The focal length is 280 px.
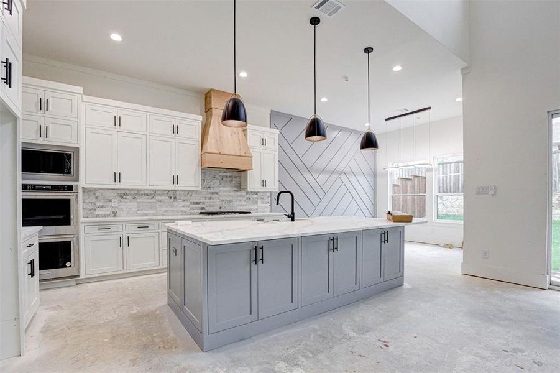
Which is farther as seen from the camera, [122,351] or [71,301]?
[71,301]

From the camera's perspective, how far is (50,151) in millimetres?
3535

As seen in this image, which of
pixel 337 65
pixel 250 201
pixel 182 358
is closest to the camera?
pixel 182 358

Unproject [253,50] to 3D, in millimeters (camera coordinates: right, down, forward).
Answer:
(-348, -1767, 3604)

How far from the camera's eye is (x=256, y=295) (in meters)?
2.31

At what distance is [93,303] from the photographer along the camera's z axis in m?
3.06

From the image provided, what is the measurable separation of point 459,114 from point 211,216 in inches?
233

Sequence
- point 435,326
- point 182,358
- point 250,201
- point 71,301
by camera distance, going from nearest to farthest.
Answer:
point 182,358, point 435,326, point 71,301, point 250,201

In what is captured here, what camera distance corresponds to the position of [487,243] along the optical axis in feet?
13.3

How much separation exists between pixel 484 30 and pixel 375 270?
389 centimetres

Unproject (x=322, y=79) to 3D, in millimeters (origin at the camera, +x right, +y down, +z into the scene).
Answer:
(687, -1733, 4504)

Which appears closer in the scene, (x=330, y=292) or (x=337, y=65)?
(x=330, y=292)

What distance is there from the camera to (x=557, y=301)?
3107 mm

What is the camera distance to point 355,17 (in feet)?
9.83

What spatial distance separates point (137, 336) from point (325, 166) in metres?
5.51

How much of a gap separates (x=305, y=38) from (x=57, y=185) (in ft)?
11.8

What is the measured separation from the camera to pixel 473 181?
13.7 feet

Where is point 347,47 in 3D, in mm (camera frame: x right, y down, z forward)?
(861, -1783, 3555)

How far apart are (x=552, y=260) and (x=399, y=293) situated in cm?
238

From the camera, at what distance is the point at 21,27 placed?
204cm

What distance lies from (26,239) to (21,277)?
1.72ft

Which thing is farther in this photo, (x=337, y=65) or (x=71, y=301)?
(x=337, y=65)

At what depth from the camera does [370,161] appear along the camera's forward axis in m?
8.22
